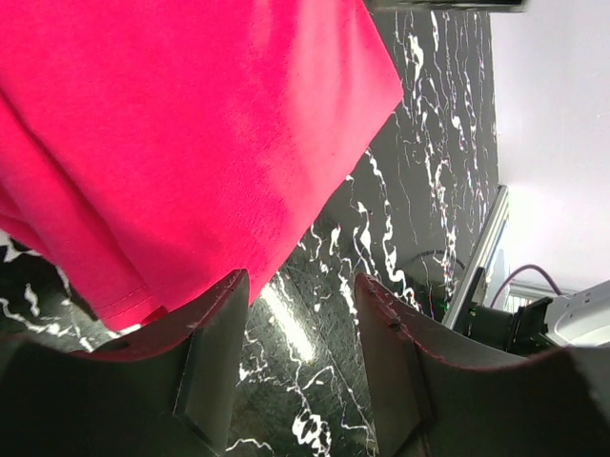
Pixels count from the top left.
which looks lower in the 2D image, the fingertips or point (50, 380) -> point (50, 380)
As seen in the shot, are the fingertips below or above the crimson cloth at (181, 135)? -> below
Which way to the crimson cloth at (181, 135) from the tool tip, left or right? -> left
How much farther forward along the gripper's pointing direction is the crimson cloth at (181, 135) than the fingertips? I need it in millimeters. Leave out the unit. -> 40
